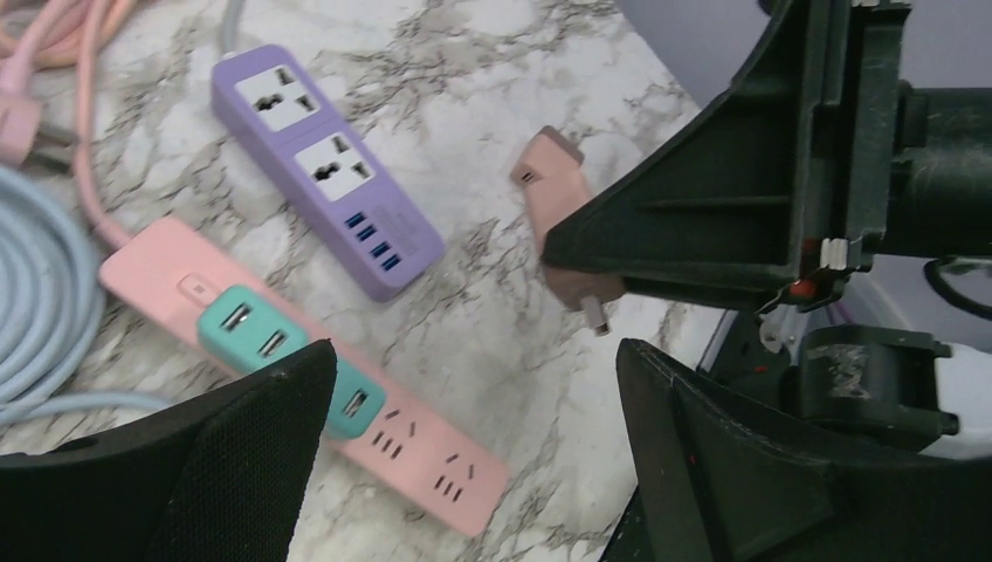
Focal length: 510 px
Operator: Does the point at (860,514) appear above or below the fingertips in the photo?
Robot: below
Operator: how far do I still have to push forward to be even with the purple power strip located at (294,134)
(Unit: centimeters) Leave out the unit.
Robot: 16.8
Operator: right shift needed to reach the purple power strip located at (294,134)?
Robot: no
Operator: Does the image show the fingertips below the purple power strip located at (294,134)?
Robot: yes
